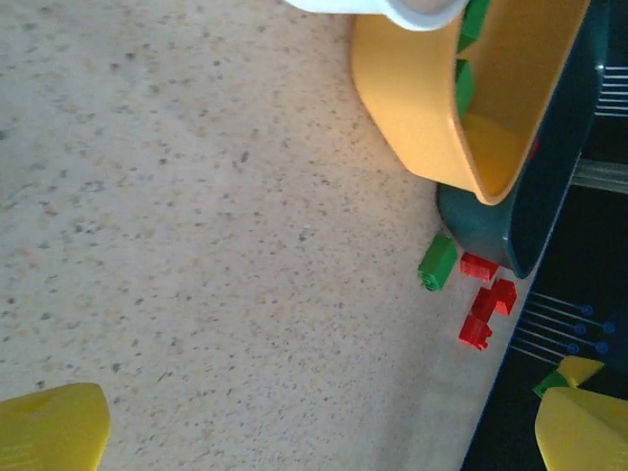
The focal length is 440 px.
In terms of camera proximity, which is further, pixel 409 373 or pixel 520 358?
pixel 520 358

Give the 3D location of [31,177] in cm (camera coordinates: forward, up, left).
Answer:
(13.7, 1.8, 8.9)

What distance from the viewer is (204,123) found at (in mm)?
180

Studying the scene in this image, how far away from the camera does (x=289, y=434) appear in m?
0.288

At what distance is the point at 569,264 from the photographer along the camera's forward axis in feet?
2.632

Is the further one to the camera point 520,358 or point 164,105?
point 520,358

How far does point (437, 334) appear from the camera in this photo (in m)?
0.462

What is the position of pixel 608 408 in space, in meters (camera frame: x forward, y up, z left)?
(0.077, -0.031, -0.053)

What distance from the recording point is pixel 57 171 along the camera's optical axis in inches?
5.58

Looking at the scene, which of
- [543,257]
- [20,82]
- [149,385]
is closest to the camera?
[20,82]

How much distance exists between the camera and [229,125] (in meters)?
0.189

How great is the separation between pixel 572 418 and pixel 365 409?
1.021ft

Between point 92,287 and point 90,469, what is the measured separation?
0.087 metres

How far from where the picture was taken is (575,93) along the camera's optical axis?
45.9cm

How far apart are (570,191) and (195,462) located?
0.860 meters

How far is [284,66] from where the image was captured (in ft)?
0.672

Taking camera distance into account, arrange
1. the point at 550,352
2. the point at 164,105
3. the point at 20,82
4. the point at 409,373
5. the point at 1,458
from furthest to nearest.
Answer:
the point at 550,352 → the point at 409,373 → the point at 164,105 → the point at 20,82 → the point at 1,458

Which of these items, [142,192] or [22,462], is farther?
[142,192]

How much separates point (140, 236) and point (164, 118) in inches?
1.81

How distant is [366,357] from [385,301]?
0.047 metres

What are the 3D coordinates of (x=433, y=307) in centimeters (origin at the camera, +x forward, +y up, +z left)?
(43.0, -7.2, -11.8)

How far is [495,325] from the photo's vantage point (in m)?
0.644

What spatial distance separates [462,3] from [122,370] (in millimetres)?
202
